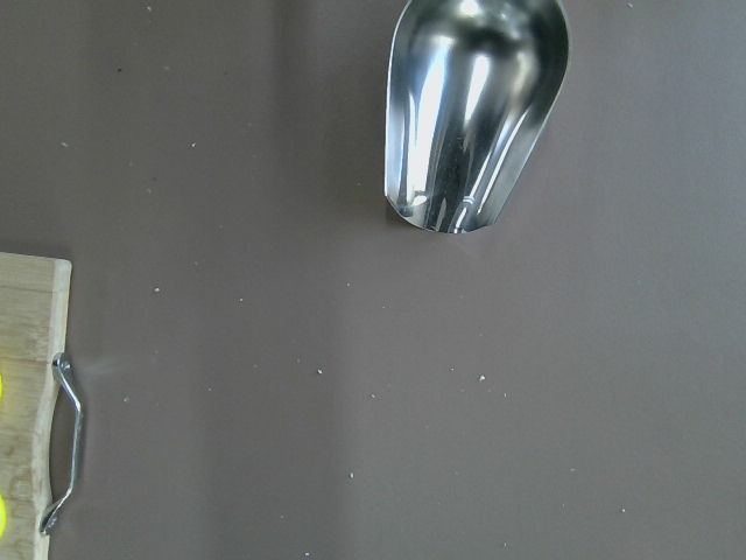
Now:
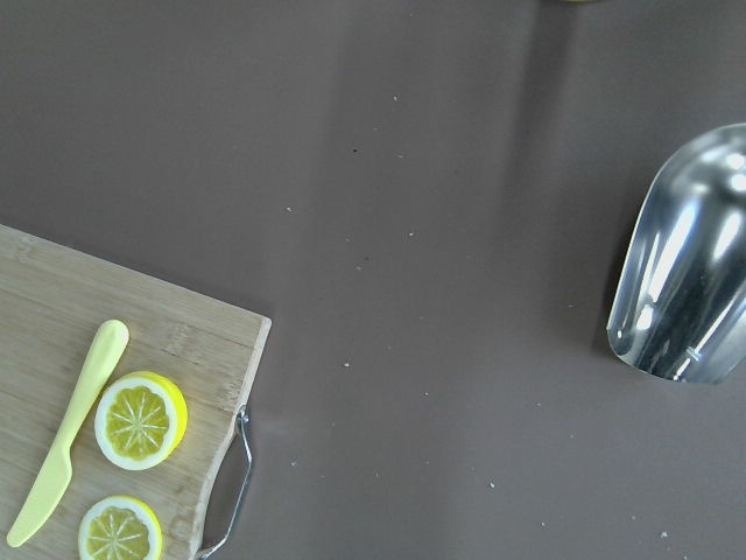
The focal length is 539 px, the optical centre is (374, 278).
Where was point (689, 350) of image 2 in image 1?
[465, 199]
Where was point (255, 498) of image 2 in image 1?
[96, 442]
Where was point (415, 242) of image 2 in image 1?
[199, 152]
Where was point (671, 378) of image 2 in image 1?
[454, 230]
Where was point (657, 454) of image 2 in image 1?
[463, 306]
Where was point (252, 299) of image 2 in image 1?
[46, 244]
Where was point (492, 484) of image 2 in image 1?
[320, 371]
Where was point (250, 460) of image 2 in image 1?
[78, 405]
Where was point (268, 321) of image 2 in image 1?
[65, 262]
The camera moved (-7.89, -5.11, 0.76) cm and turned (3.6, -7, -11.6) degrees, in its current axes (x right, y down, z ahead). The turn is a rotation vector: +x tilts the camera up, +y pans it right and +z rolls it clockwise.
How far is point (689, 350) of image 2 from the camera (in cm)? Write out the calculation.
Same point in image 1: (465, 199)
Lens distortion: small
Without the rotation = (465, 199) rotated by (-3.6, 7, 11.6) degrees = (544, 258)
Parallax in x = 544 - 689 = -145 px
Pixels from centre = 544 - 374 = 170 px
Depth = (focal length * move right - pixels from centre * move ahead) / parallax = (539 * (-7.89) - 170 * 0.76) / (-145) = (-4252.71 - 129.2) / (-145) = -4381.91 / (-145) = 30.2 cm
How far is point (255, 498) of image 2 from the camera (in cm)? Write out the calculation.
Same point in image 1: (96, 442)
Lens distortion: small
Without the rotation = (96, 442) rotated by (-3.6, 7, 11.6) degrees = (142, 418)
Parallax in x = 142 - 255 = -113 px
Pixels from centre = 142 - 374 = -232 px
Depth = (focal length * move right - pixels from centre * move ahead) / parallax = (539 * (-7.89) - (-232) * 0.76) / (-113) = (-4252.71 - (-176.32)) / (-113) = -4076.39 / (-113) = 36.1 cm
